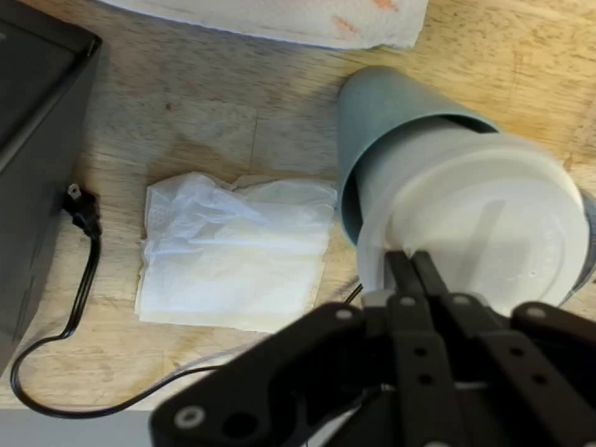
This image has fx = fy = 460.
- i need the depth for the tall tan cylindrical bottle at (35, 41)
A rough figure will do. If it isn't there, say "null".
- null
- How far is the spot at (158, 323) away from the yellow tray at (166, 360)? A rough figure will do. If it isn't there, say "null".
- null
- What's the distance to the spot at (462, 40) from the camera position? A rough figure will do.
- About 297 mm.
